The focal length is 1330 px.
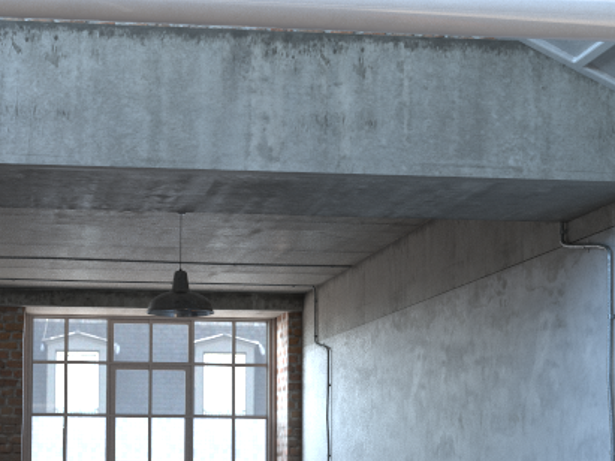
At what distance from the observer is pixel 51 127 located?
19.9 ft

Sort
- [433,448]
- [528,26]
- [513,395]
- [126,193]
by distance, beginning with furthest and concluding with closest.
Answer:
[433,448] > [513,395] > [126,193] > [528,26]

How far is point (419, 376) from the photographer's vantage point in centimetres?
1029

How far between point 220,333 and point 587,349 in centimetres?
836

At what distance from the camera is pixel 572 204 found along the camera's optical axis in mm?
7143

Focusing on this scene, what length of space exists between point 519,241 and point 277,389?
716 centimetres

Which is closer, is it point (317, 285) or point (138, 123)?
point (138, 123)

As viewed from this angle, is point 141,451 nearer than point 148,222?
No

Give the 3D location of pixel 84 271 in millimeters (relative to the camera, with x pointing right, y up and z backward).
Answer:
(-2171, -392, -12851)

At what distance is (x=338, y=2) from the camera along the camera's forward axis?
3.01 m

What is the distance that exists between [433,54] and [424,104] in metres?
0.24

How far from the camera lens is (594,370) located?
23.7ft

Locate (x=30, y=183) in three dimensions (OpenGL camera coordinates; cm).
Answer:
(-135, 23, -643)

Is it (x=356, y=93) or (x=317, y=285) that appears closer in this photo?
(x=356, y=93)

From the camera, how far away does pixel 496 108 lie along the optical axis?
6518 mm

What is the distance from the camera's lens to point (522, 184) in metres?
6.63

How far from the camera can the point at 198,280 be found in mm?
13554

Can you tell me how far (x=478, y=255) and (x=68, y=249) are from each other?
3.98 meters

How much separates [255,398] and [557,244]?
7.92m

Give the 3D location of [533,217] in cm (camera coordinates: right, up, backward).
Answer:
(123, 6, -752)

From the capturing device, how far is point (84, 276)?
13.2m

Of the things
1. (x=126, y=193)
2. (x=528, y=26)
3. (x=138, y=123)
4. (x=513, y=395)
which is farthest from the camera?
(x=513, y=395)

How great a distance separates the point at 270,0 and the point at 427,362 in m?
7.35
